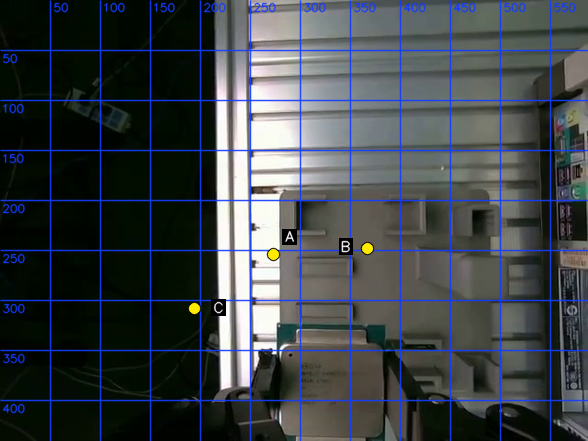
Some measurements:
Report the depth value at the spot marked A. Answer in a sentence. In this image, the depth of the spot marked A is roughly 392 millimetres.
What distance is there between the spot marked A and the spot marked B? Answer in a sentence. The vector from the spot marked A to the spot marked B has a length of 100 millimetres.
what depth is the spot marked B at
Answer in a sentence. Relative to the camera, the spot marked B sits at a depth of 379 millimetres.
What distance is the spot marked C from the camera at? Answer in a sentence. The spot marked C has a depth from the camera of 1226 millimetres.
